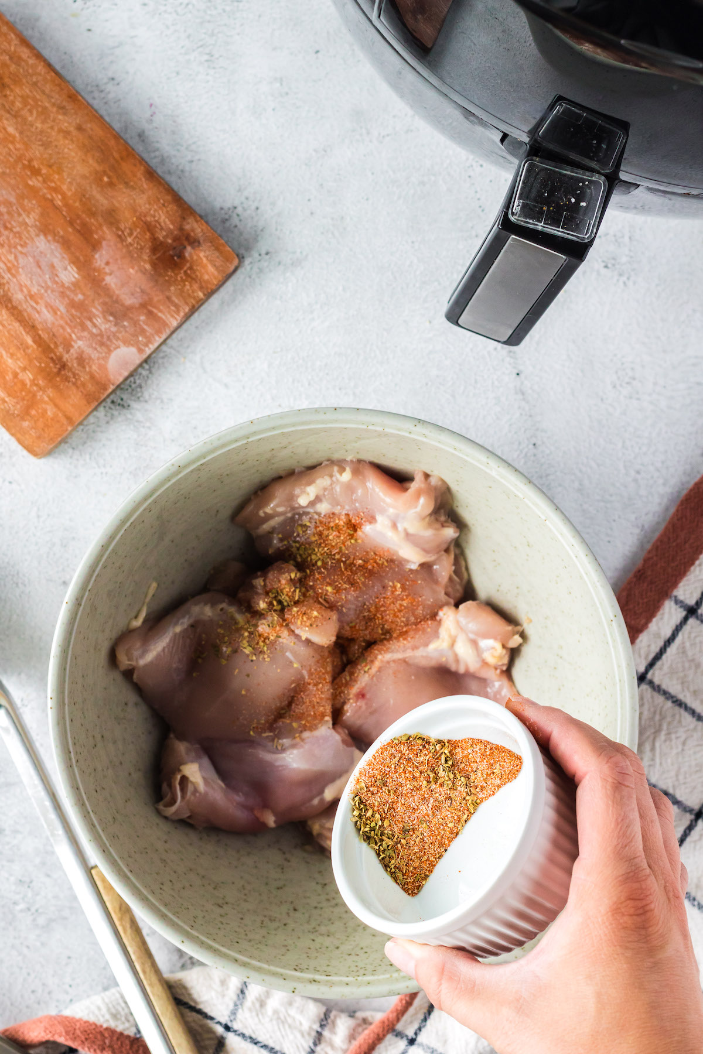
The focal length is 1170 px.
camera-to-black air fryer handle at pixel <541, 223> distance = 0.42 m.
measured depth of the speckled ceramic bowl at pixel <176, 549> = 0.49 m.
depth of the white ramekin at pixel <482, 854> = 0.41 m.
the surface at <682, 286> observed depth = 0.58 m.
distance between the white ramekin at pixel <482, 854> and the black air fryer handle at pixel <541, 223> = 0.22 m.
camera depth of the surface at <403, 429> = 0.46 m.
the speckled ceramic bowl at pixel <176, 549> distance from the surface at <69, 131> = 0.21 m.
